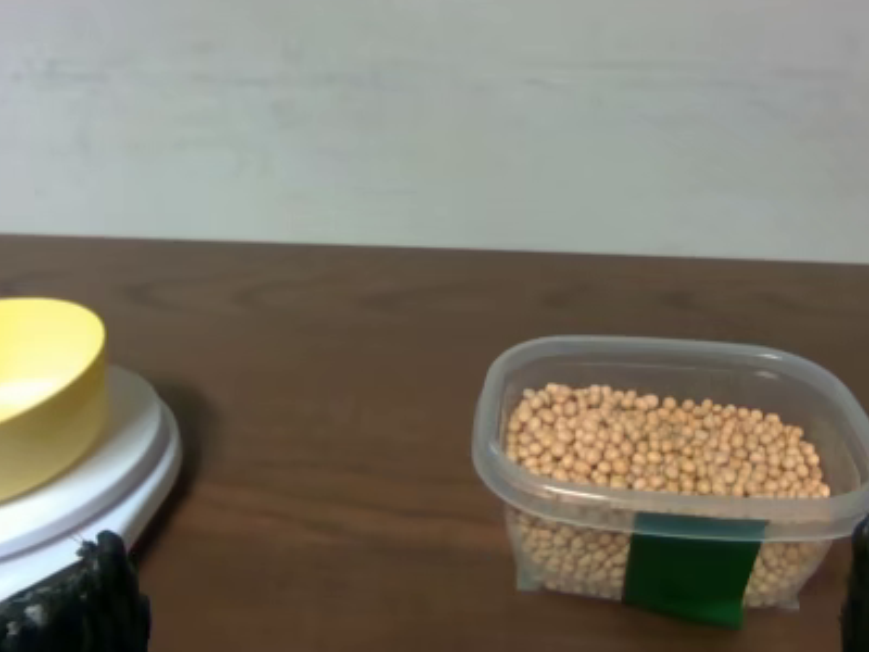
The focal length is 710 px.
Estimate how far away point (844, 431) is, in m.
0.294
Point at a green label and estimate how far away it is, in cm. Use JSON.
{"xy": [687, 570], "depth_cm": 27.0}
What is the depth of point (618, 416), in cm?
31.2
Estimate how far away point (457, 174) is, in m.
0.581
